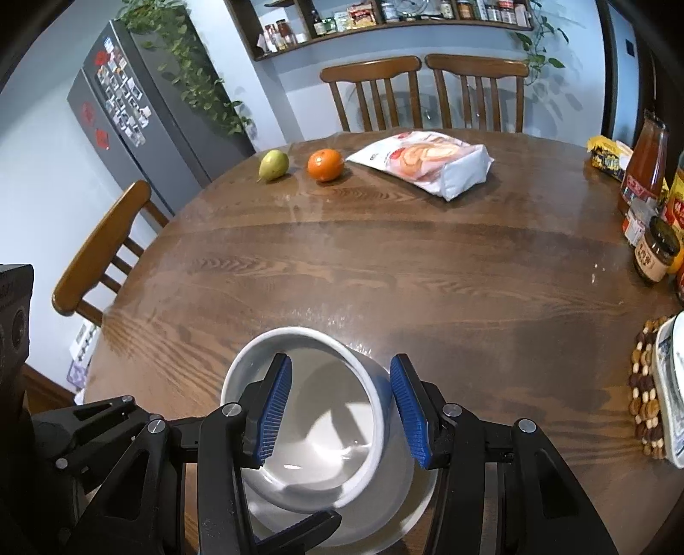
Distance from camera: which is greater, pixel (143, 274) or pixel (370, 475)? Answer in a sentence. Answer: Pixel (143, 274) sits farther back.
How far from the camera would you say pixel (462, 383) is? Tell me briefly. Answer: 18.2 cm, roughly.
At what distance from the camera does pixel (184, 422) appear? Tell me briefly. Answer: Depth: 7.0 cm.
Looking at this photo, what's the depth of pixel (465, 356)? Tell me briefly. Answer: 19.4 cm, roughly.
